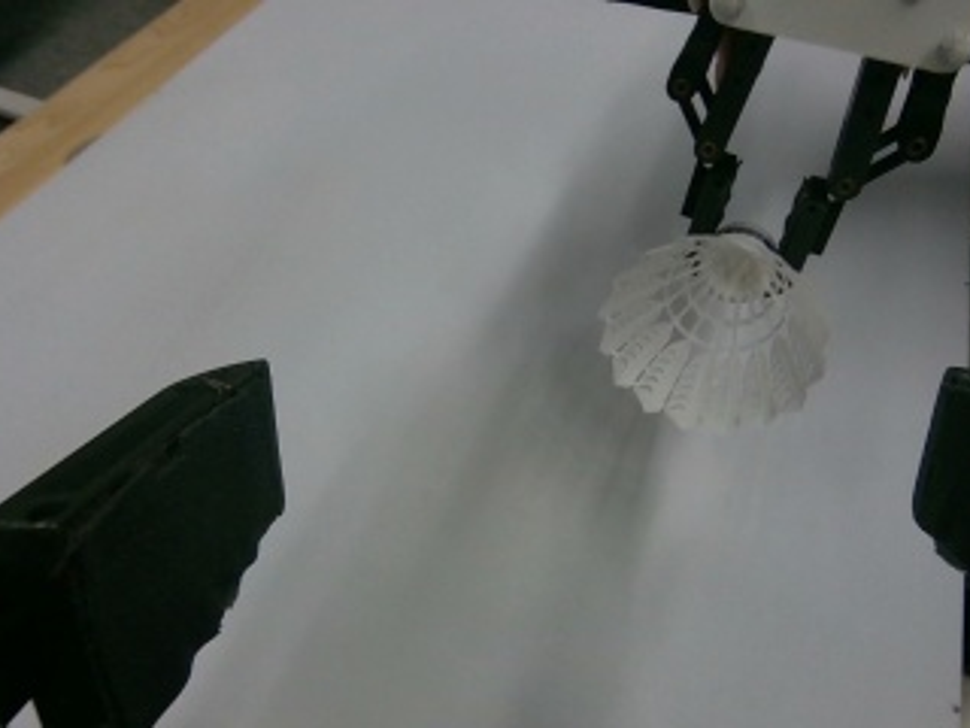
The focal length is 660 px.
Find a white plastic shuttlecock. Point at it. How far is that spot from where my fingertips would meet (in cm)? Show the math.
Where the fingertips would meet: at (592, 408), depth ≈ 11.4 cm
White plastic shuttlecock: at (686, 295), depth ≈ 22.8 cm
Ahead = object depth - fingertip depth = 22.8 - 11.4 = 11.4 cm
Right of the fingertips ≈ 4.2 cm
Down from the fingertips ≈ -3.1 cm
Total distance = sqrt(ahead^2 + right^2 + down^2) = sqrt(11.4^2 + 4.2^2 + (-3.1)^2) = 12.5 cm
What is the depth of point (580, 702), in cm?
22.3
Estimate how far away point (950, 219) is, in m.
0.35
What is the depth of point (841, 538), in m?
0.26
